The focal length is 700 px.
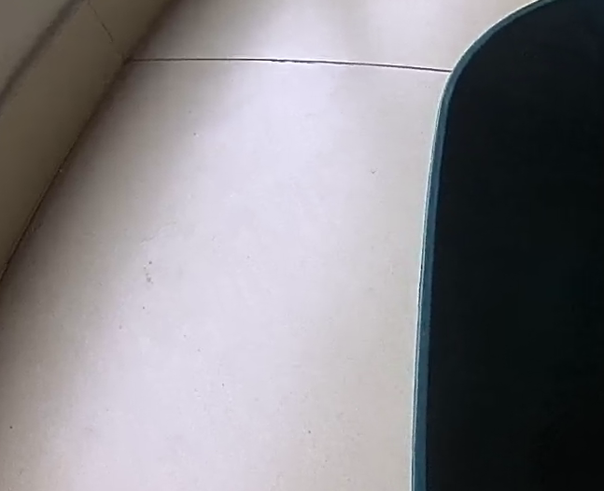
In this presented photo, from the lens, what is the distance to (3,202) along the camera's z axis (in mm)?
583

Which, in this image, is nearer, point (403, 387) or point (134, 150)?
point (403, 387)

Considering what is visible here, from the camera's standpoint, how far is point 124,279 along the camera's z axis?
53.4 centimetres

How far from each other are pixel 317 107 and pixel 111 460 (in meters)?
0.314

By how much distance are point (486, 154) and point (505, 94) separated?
0.065 feet

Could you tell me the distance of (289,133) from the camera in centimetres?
55.9

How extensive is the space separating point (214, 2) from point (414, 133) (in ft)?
1.010

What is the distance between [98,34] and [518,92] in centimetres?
56.7

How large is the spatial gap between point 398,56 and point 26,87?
0.331 m

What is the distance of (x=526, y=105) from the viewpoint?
0.601ft

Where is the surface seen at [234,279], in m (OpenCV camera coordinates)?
(-0.049, 0.023, 0.499)

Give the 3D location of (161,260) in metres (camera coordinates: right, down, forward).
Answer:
(-0.109, 0.009, 0.531)

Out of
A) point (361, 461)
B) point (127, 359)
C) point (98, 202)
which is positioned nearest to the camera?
point (361, 461)

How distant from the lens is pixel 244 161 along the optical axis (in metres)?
0.558

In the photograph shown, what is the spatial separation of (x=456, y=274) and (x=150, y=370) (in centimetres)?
36.7

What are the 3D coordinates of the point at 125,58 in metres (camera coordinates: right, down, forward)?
(-0.188, -0.196, 0.688)

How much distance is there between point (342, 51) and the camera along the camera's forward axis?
59.5 centimetres

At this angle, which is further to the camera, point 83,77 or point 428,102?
point 83,77

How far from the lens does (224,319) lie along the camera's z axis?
0.484 meters

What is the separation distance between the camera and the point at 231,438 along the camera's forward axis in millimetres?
436

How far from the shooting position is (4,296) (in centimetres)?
57.4

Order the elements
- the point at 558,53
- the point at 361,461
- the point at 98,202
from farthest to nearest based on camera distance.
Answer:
1. the point at 98,202
2. the point at 361,461
3. the point at 558,53

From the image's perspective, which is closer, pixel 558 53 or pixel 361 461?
pixel 558 53
